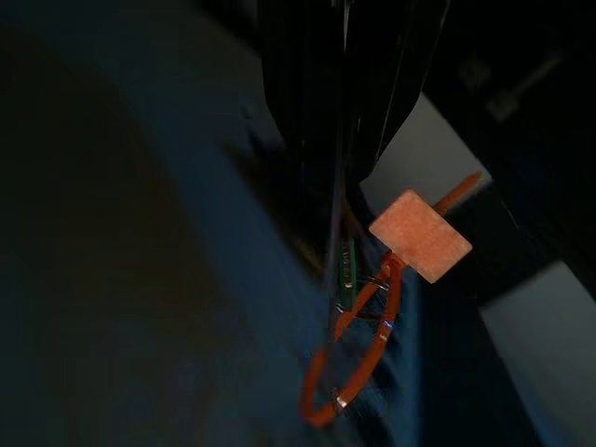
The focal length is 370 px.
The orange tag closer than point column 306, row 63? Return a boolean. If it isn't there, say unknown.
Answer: False
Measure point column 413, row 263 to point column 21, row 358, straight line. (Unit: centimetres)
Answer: 16.5 cm
